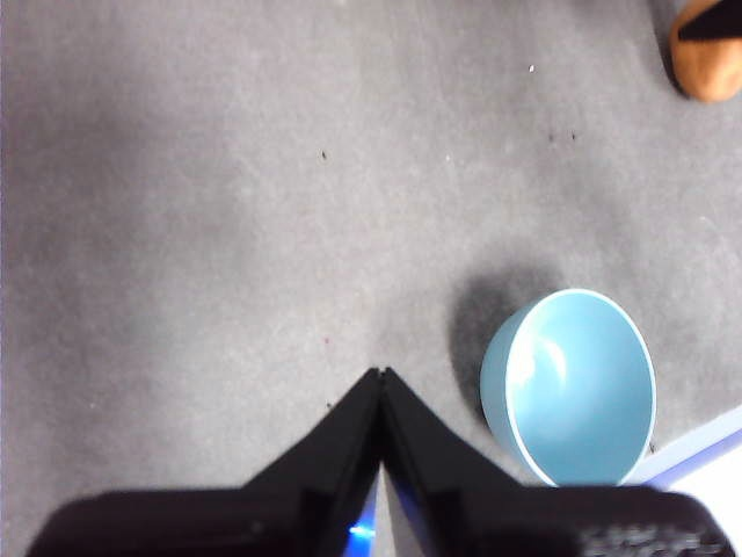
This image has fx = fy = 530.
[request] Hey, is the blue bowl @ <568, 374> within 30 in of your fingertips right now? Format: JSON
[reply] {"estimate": true}
